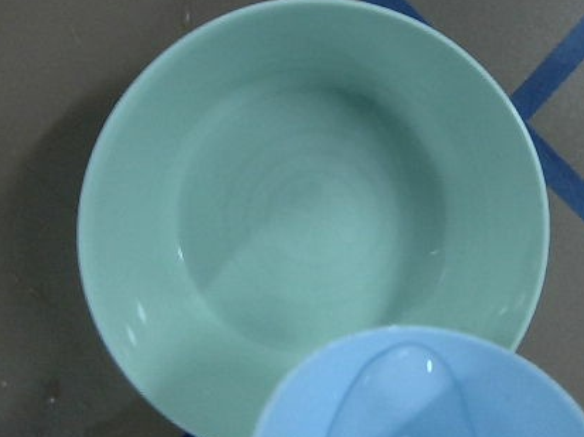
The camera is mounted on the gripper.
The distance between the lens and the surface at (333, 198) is 8.1 inches.
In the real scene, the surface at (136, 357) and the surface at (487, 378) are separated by 3.5 inches, point to point.
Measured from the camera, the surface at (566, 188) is 8.3 inches away.
